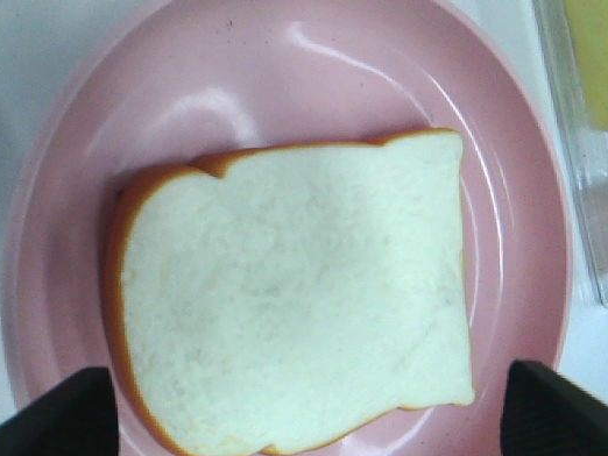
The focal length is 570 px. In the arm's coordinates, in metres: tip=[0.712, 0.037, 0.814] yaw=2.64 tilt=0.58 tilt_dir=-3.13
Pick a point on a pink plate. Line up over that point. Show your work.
Pink plate: at (200, 76)
Where the gripper would land: (209, 343)
Offset right in the image ≈ 0.004 m
Offset up in the image ≈ 0.081 m
Image right, in the arm's axes = (cos(yaw), sin(yaw)) = (cos(2.64), sin(2.64)) = (-0.877, 0.481)
Image up, in the arm's axes = (-sin(yaw), cos(yaw)) = (-0.481, -0.877)
Move = offset right * image right + offset up * image up = 0.004 * (-0.877, 0.481) + 0.081 * (-0.481, -0.877) = (-0.042, -0.069) m
Goal = tip + move = (0.712, 0.037) + (-0.042, -0.069) = (0.670, -0.032) m
Distance to move = sqrt((-0.042)^2 + (-0.069)^2) = 0.081 m
Lined up already (within 0.02 m)? 0.081 >= 0.02, so no
